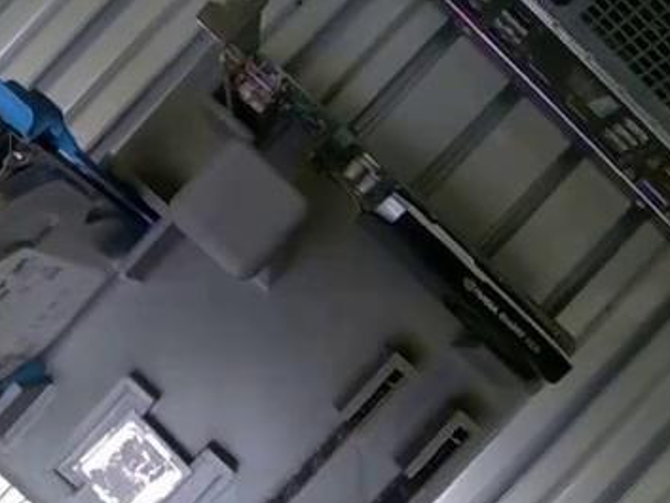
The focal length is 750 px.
Checking: how far is the grey fixture at x=276, y=353 from my camera right now?
a) 508 millimeters
b) 328 millimeters
c) 1220 millimeters
d) 787 millimeters
b) 328 millimeters
What's the camera depth reading for the spot at x=249, y=40?
a) 109 millimeters
b) 73 millimeters
c) 162 millimeters
d) 241 millimeters
d) 241 millimeters
Depth-wise, which is further back, the spot at x=54, y=215 or the spot at x=65, y=344?
a) the spot at x=65, y=344
b) the spot at x=54, y=215
a) the spot at x=65, y=344
Is the spot at x=92, y=97 in front of the spot at x=515, y=316, as seen from the camera?
a) No
b) Yes
a) No
What is the depth value of the spot at x=598, y=19?
a) 279 millimeters
b) 431 millimeters
a) 279 millimeters
Camera-to-spot at x=465, y=179 range?
a) 1590 millimeters
b) 350 millimeters
c) 3388 millimeters
d) 746 millimeters
b) 350 millimeters
what's the real distance the spot at x=65, y=344 to the grey fixture at x=276, y=353
a) 93 millimeters
b) 46 millimeters
c) 190 millimeters
a) 93 millimeters
